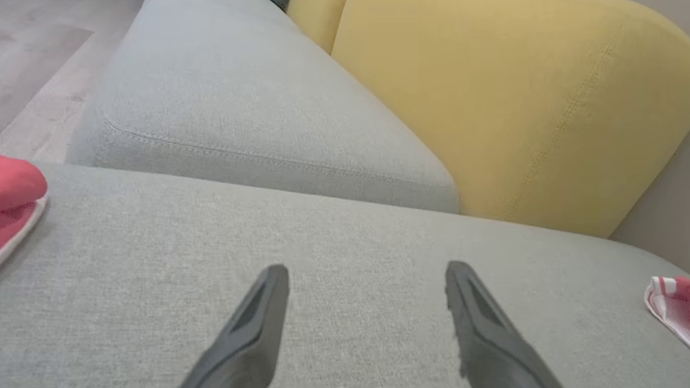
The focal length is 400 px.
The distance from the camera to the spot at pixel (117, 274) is 21 centimeters.
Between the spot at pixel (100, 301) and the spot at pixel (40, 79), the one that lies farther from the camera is the spot at pixel (40, 79).
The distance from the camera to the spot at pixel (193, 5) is 120 centimeters.
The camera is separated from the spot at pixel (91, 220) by 25 centimeters.
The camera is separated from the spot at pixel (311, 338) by 21 centimeters.
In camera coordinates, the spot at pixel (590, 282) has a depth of 38 centimeters.
